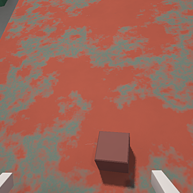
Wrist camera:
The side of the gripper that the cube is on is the right.
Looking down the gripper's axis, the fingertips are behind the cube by 5.8 centimetres.
